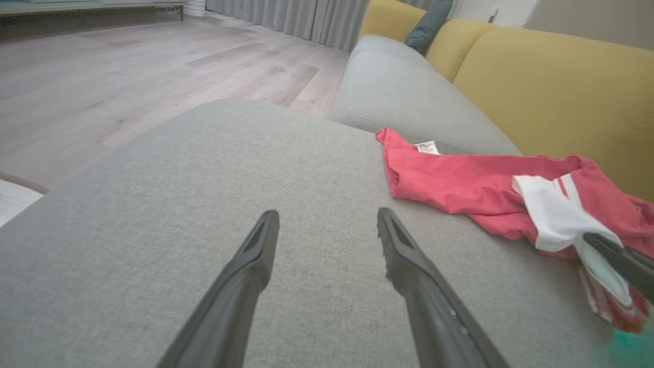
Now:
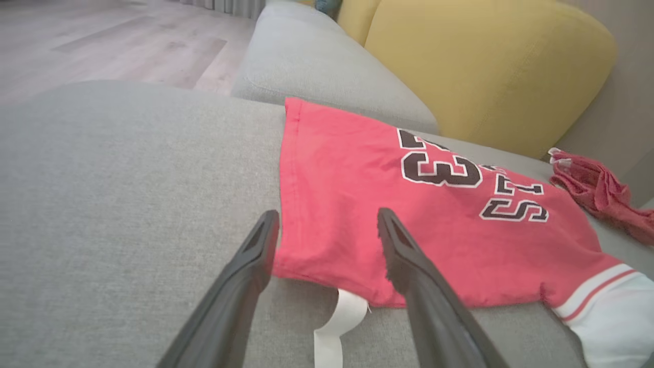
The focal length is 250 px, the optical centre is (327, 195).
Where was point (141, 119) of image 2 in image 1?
[282, 136]
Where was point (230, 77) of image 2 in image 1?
[319, 101]
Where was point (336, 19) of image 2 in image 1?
[425, 55]
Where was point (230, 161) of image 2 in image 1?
[352, 180]
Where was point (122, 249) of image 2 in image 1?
[283, 234]
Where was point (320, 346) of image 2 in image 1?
hidden
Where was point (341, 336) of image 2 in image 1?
hidden
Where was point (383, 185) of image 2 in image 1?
[487, 223]
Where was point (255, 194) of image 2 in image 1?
[374, 211]
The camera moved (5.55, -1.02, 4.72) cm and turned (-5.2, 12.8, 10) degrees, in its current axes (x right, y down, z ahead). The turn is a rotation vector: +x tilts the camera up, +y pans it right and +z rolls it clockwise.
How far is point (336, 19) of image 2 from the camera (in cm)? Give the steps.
Match in image 1: (425, 55)
Lens distortion: small
With the camera's turn undone = (425, 55) rotated by (5.2, -12.8, -10) degrees = (342, 21)
Parallax in x = 342 - 336 = 6 px, too small to triangulate
Estimated depth ≈ 212.8 cm
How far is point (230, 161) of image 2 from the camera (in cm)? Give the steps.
Match in image 1: (352, 180)
Lens distortion: small
With the camera's turn undone = (352, 180) rotated by (5.2, -12.8, -10) degrees = (291, 158)
Parallax in x = 291 - 230 = 61 px
Pixels from centre = 291 - 327 = -36 px
Depth = (focal length * move right - pixels from centre * move ahead) / parallax = (250 * 5.55 - (-36) * 4.72) / 61 = (1387.5 - (-169.92)) / 61 = 1557.42 / 61 = 25.5 cm
